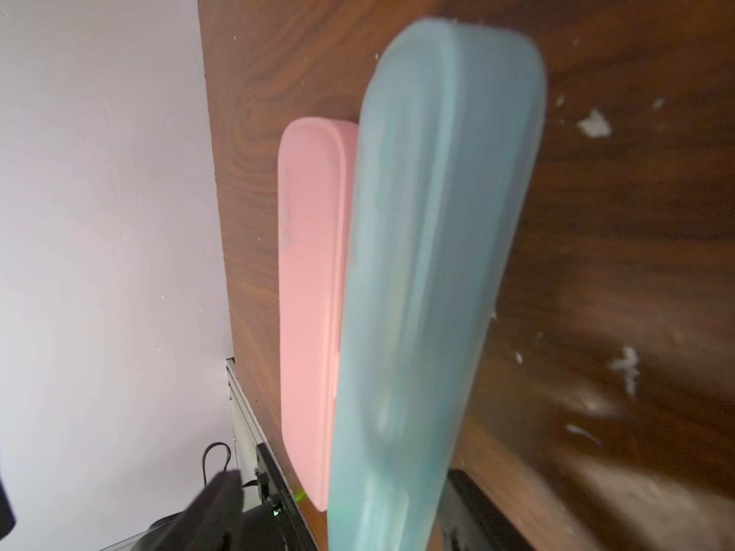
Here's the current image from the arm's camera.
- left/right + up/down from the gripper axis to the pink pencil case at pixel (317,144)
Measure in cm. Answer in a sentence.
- It's 0.3 centimeters to the left and 7.9 centimeters up.
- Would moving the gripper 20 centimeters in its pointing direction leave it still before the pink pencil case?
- No
